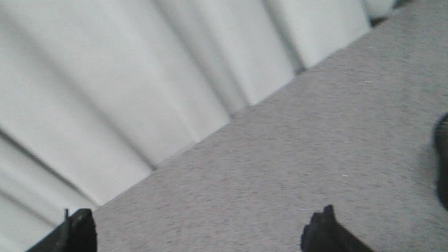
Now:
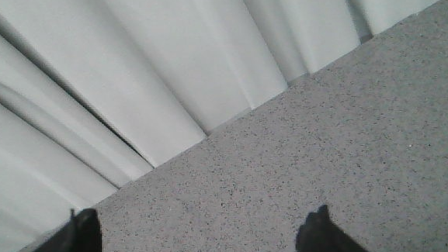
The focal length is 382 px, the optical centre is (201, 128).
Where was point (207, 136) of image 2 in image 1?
[153, 172]
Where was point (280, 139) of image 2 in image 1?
[225, 172]
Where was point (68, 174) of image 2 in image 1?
[3, 220]
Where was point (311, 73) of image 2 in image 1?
[251, 105]
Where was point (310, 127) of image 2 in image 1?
[253, 159]
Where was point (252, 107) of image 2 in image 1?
[196, 140]
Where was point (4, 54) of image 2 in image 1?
out of view
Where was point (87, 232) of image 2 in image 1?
on the gripper
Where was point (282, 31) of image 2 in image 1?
[221, 66]
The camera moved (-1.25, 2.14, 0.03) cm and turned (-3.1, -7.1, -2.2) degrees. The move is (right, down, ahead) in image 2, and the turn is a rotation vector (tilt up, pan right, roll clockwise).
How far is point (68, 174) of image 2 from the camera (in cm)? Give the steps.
Match in image 1: (3, 220)
Lens distortion: small
Corrected for the turn = (3, 220) rotated by (3.1, 7.1, 2.2) degrees = (59, 188)
Disparity in y = 188 - 174 = 14 px
Pixels from centre = 188 - 128 = 60 px
Depth = (focal length * move down - pixels from centre * move ahead) / disparity = (382 * 2.14 - 60 * 0.03) / 14 = (817.48 - 1.8) / 14 = 815.68 / 14 = 58.3 cm
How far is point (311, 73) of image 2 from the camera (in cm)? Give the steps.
Match in image 1: (251, 105)
Lens distortion: small
Corrected for the turn = (251, 105) rotated by (3.1, 7.1, 2.2) degrees = (302, 86)
Disparity in y = 86 - 73 = 13 px
Pixels from centre = 86 - 128 = -42 px
Depth = (focal length * move down - pixels from centre * move ahead) / disparity = (382 * 2.14 - (-42) * 0.03) / 13 = (817.48 - (-1.26)) / 13 = 818.74 / 13 = 63.0 cm
